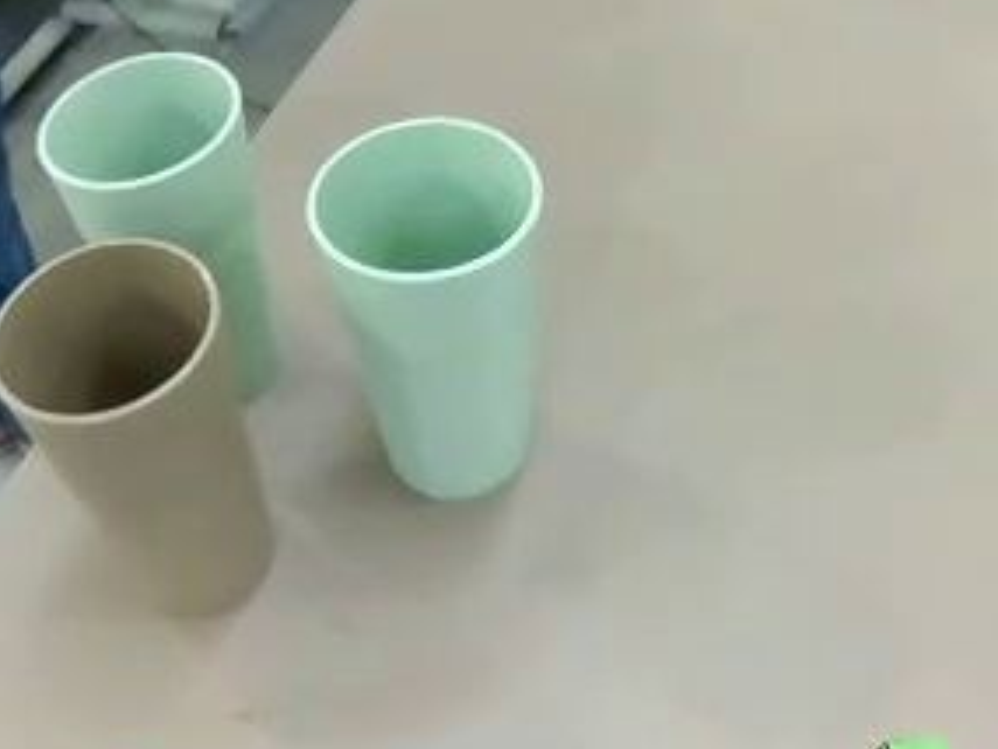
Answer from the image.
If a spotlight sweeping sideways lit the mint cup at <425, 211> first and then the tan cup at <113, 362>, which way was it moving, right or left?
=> left
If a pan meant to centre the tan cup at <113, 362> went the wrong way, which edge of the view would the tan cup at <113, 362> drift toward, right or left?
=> left
